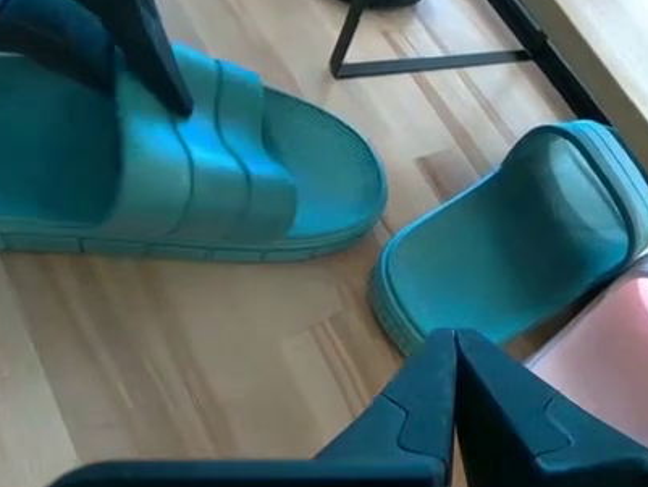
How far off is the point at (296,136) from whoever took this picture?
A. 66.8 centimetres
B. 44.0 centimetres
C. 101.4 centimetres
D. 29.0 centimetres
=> D
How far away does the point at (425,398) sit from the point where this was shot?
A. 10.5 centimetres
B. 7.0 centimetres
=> B
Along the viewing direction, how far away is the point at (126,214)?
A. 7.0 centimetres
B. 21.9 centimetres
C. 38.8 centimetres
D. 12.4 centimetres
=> B
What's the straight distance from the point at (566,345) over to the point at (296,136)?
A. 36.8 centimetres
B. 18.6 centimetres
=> B
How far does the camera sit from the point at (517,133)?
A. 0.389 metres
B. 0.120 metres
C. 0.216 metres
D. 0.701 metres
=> A
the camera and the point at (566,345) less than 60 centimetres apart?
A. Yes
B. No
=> A
